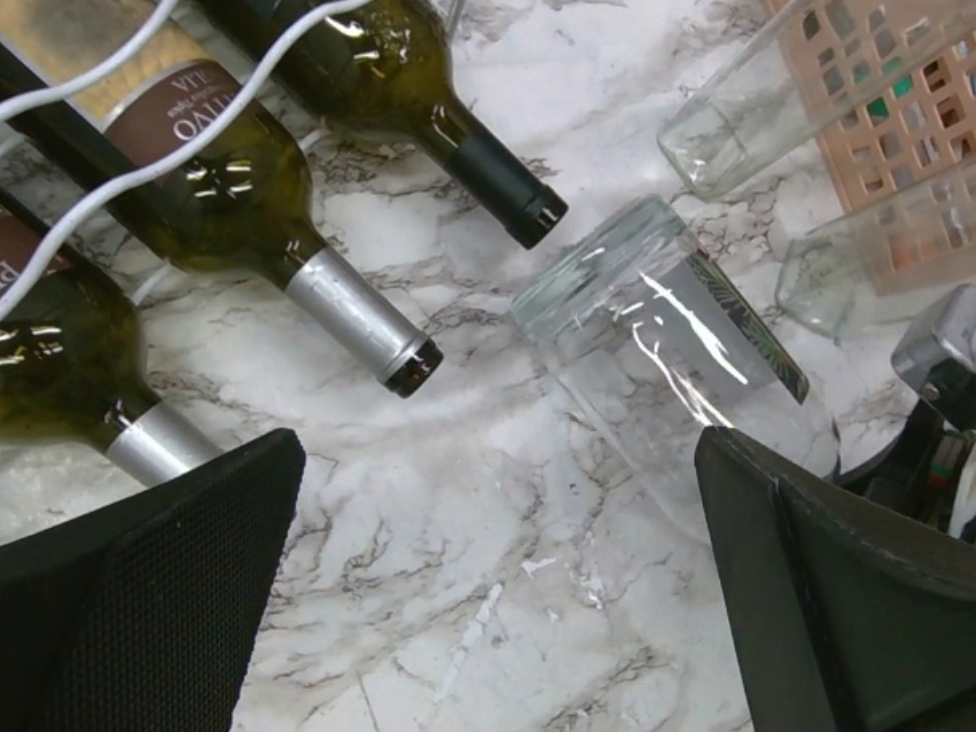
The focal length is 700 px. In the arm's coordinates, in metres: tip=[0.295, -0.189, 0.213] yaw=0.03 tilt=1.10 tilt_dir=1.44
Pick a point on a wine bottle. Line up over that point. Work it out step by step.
Wine bottle: pixel (45, 385)
Going straight down, the gripper lands at: (391, 473)
Error right in the picture ≈ -0.128 m
Error up in the picture ≈ 0.027 m
Picture right, in the arm's axes = (cos(yaw), sin(yaw)) = (cos(0.03), sin(0.03)) = (1.000, 0.030)
Picture up, in the arm's axes = (-sin(yaw), cos(yaw)) = (-0.030, 1.000)
Move = error right × picture right + error up × picture up = -0.128 × (1.000, 0.030) + 0.027 × (-0.030, 1.000) = (-0.129, 0.023) m
Goal = tip + move = (0.295, -0.189) + (-0.129, 0.023) = (0.166, -0.166) m
Length of the move = √((-0.129)² + 0.023²) = 0.131 m
Lined up before the move (within 0.02 m)? 0.131 ≥ 0.02, so no
